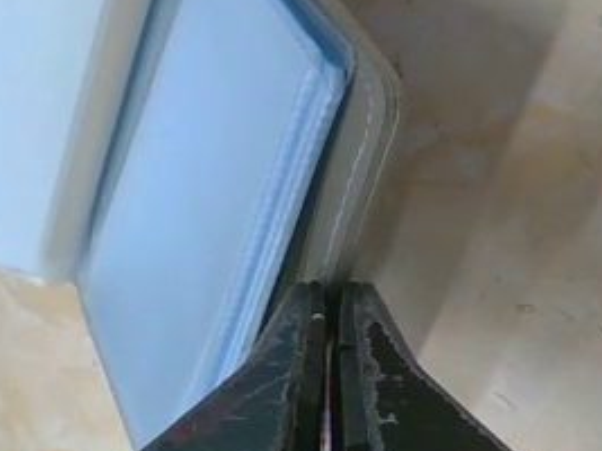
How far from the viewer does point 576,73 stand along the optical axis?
0.155 meters

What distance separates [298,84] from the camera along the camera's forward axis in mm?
144

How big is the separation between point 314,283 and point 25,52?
0.081m

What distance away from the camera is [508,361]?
0.590 feet

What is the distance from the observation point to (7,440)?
0.281 meters

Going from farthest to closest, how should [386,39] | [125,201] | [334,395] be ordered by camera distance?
[125,201] → [386,39] → [334,395]

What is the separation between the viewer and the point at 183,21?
17.5cm

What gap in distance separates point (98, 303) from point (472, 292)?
0.258 ft

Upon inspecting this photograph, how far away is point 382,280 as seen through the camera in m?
0.190

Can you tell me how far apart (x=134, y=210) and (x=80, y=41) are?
0.111 ft

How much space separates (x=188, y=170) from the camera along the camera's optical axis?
0.569 ft

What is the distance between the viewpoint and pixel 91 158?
0.198m

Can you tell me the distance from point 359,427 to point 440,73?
0.092m

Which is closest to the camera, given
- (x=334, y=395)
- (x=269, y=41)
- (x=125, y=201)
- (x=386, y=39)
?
(x=334, y=395)

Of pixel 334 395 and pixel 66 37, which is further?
pixel 66 37

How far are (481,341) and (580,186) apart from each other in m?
0.037

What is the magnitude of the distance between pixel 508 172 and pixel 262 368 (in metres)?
0.077

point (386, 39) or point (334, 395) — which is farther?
point (386, 39)

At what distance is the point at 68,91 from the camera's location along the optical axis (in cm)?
19.0

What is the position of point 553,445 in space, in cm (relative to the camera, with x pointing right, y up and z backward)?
(4.7, -4.0, -18.0)

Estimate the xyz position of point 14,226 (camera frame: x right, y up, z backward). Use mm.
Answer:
(-59, 0, -208)

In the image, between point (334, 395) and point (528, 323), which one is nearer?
point (334, 395)

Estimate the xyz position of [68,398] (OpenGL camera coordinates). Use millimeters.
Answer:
(-59, -44, -259)
